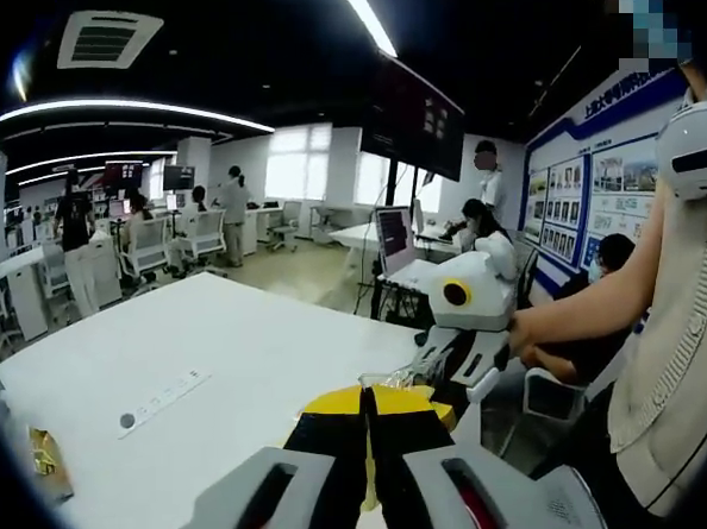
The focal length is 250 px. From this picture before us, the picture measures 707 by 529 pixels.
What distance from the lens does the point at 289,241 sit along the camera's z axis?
4673mm

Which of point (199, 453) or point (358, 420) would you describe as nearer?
point (358, 420)

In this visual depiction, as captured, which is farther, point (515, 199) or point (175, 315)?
point (515, 199)

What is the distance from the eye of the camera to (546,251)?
8.085ft

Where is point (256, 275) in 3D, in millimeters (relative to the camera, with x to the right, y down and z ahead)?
(-1341, 143, 3300)

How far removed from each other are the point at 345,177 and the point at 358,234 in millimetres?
2975

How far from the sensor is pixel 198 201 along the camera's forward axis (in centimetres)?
286.6

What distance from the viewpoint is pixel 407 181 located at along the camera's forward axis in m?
4.524

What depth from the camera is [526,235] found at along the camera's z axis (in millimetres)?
3317

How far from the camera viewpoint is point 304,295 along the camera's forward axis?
280.9 cm

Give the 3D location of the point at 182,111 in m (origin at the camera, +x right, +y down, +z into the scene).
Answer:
(-2.927, -2.589, 2.924)

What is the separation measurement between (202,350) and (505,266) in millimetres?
673

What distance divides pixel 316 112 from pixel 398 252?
464.7 centimetres

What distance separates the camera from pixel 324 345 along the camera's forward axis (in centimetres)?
64.4

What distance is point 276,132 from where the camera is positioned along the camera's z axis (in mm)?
5201

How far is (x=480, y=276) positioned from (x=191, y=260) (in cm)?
362.9

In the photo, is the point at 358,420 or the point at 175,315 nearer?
the point at 358,420

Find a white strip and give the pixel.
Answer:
(158,403)
